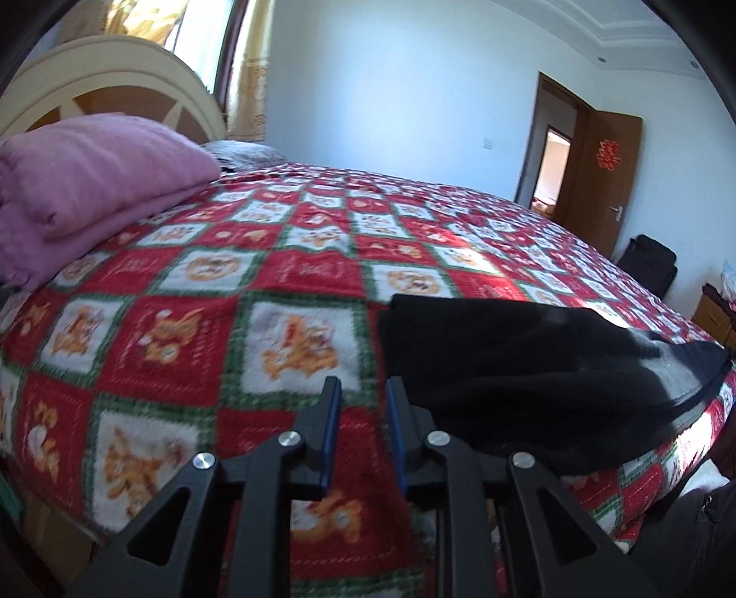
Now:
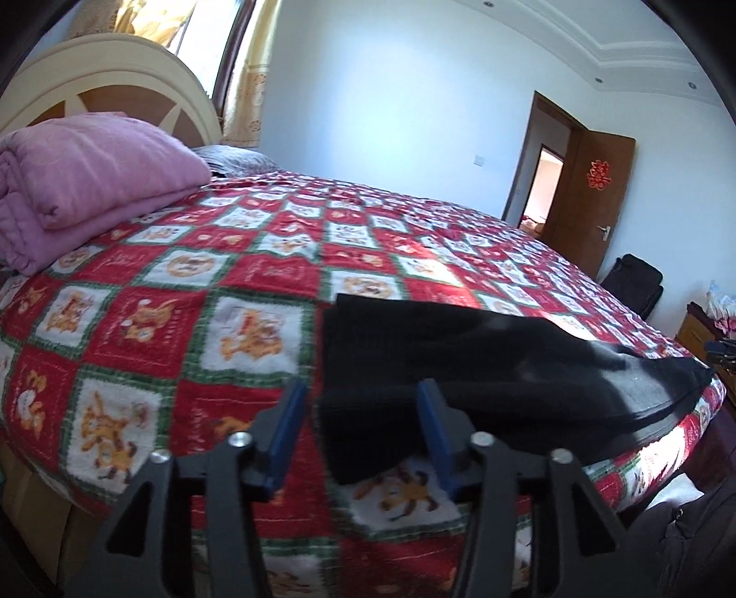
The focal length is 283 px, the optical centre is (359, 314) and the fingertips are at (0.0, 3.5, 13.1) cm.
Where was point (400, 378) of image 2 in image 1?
[467, 381]
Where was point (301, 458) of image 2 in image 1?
[378, 490]
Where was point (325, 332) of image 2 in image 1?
[383, 338]
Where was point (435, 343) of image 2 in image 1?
[500, 344]
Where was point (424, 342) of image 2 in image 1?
[489, 342]
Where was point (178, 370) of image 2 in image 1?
[215, 395]
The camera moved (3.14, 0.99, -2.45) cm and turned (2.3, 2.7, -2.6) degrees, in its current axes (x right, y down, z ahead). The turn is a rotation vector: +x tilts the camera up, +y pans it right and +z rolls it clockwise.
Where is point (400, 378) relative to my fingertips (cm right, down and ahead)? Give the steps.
Same point in image 1: (467, 381)
Lens distortion: too large to triangulate
Depth ~ 15.8 cm
Right of the camera = (x - centre x) * depth / focal length = (400 - 359) * 15.8 / 283 = 2.3 cm
Down from the camera = (y - centre y) * depth / focal length = (378 - 314) * 15.8 / 283 = 3.6 cm
Offset = (right, down, depth) - fingertips = (2.3, 3.6, 15.8) - (0.0, 3.5, 13.1) = (2.3, 0.1, 2.7) cm
Between the fingers? no
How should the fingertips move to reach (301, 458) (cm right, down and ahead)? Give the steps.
Same point in image 1: (378, 490)
Lens distortion: too large to triangulate
Depth ~ 13.9 cm
Right of the camera ~ -3.2 cm
Down from the camera ~ 8.0 cm
Offset = (right, down, depth) - fingertips = (-3.2, 8.0, 13.9) - (0.0, 3.5, 13.1) = (-3.2, 4.5, 0.8) cm
Between the fingers? no
